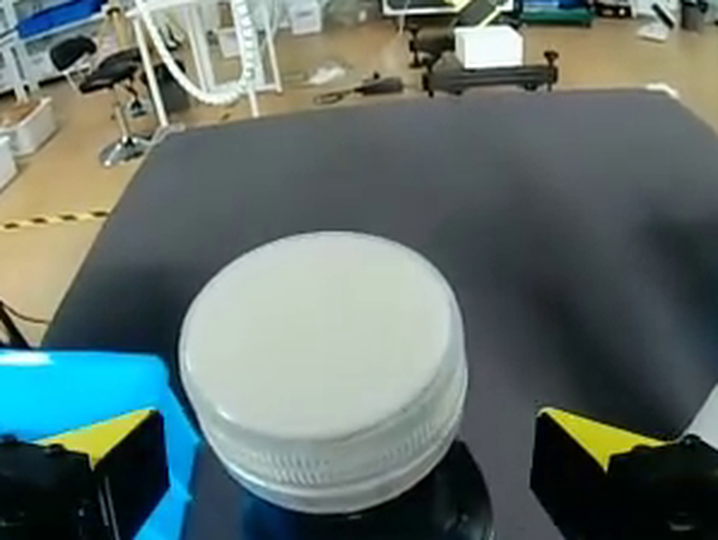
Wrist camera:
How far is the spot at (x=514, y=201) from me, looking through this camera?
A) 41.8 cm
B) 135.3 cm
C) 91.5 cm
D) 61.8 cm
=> A
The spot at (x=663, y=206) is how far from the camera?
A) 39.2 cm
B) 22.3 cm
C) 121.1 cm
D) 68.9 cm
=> A
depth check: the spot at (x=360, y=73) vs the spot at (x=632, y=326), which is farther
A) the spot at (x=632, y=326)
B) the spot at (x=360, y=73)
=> B
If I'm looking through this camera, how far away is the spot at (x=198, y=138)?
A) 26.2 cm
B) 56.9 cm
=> B
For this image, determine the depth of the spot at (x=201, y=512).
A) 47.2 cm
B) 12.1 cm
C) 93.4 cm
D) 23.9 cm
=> D
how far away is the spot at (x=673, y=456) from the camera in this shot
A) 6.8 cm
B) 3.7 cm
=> A
